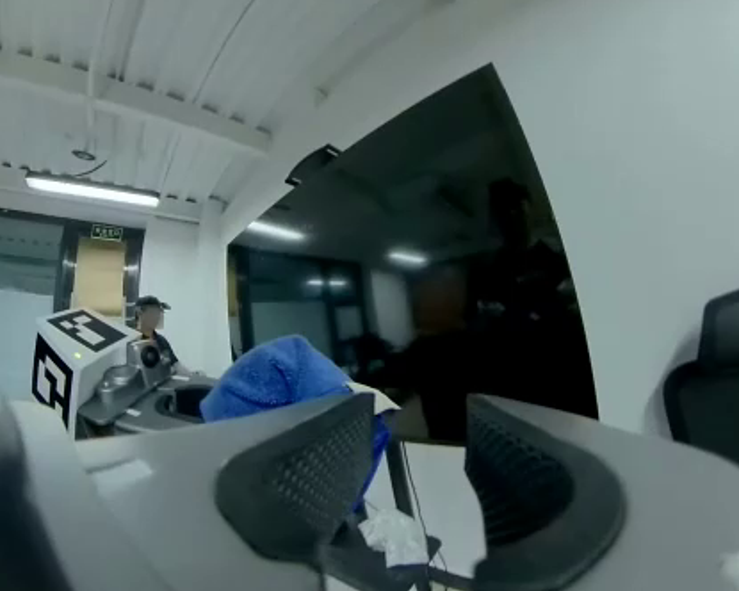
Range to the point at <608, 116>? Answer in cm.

About 49.5cm from the camera.

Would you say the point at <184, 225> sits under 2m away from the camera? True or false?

false

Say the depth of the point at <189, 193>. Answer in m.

That's 2.742m.

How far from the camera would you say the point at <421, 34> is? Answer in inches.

Around 38.6in.

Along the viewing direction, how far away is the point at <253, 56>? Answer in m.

Maybe 1.281m.

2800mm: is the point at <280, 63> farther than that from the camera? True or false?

false

